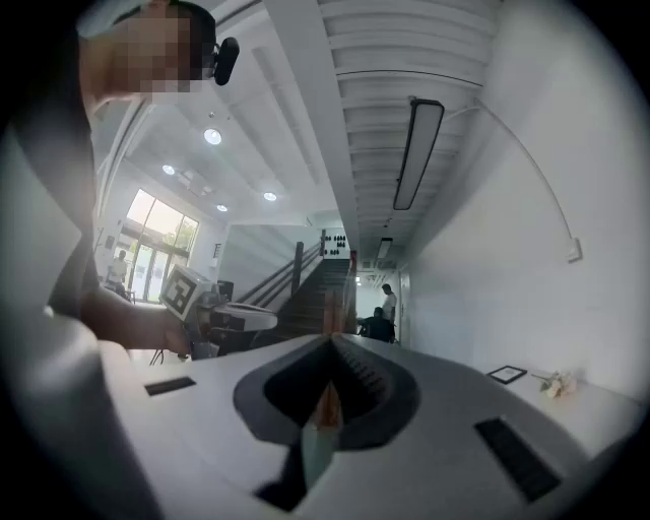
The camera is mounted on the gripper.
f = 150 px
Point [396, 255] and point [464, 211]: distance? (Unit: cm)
286.4 centimeters

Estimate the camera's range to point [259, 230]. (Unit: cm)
250.7 centimeters

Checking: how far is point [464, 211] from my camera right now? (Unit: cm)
119.9 centimeters

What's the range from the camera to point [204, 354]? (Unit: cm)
17.8 centimeters

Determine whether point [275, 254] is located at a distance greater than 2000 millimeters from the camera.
yes

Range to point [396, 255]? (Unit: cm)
399.4 centimeters

